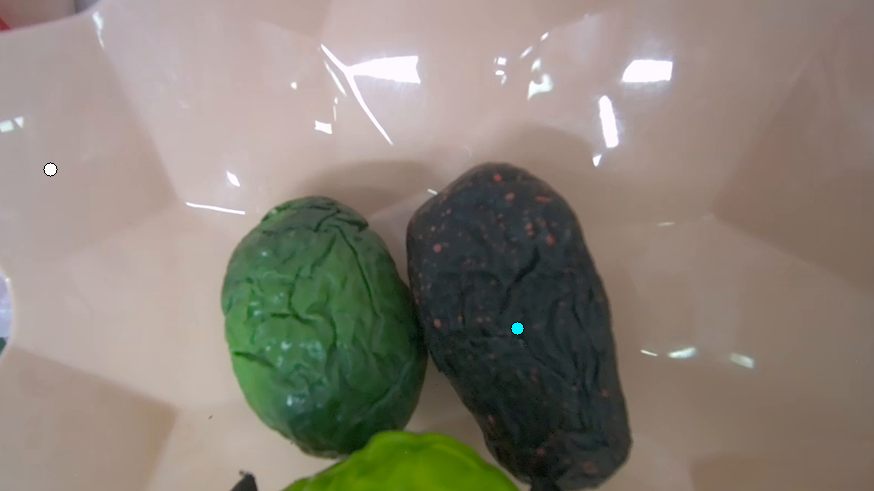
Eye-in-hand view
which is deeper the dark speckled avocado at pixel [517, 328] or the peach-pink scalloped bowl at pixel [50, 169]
peach-pink scalloped bowl
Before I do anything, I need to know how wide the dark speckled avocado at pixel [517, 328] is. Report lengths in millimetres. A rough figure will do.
43
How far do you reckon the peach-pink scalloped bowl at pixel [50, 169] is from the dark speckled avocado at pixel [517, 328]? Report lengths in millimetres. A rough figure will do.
138
